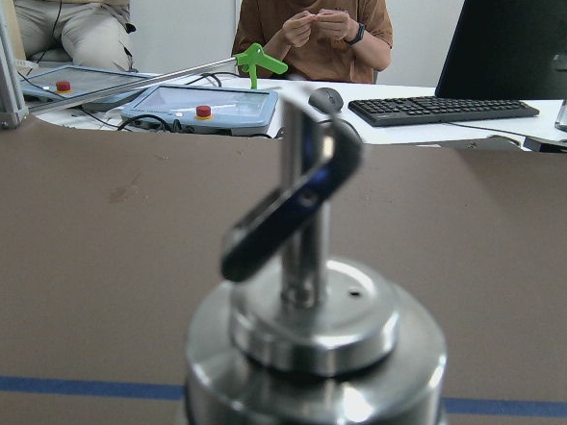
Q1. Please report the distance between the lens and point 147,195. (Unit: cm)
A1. 46.0 cm

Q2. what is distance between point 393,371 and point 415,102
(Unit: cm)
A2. 101.7 cm

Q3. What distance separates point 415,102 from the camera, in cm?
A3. 105.9 cm

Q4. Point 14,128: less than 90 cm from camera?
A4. Yes

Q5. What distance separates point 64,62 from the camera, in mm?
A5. 1479 mm

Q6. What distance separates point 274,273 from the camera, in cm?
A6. 15.4 cm

